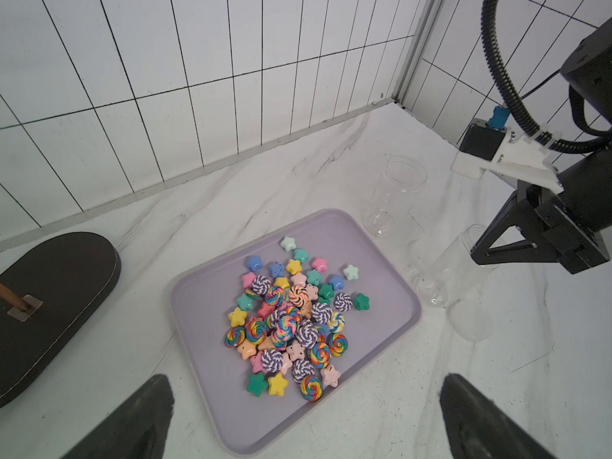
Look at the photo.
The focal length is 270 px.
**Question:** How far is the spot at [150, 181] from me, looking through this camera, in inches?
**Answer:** about 19 in

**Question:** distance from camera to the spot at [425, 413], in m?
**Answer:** about 0.33 m

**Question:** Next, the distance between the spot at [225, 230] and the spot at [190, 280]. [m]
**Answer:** about 0.10 m

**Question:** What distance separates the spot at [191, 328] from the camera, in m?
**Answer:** about 0.33 m

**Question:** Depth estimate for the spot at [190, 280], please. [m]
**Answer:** about 0.37 m

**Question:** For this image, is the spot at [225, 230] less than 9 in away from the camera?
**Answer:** no

